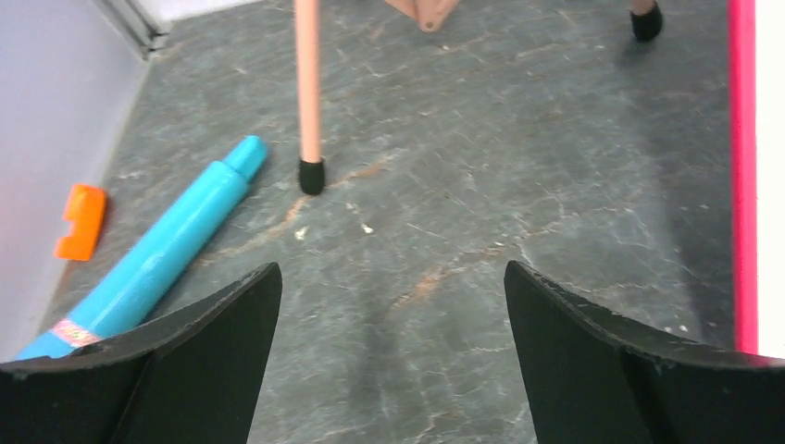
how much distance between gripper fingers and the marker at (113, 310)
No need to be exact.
19 cm
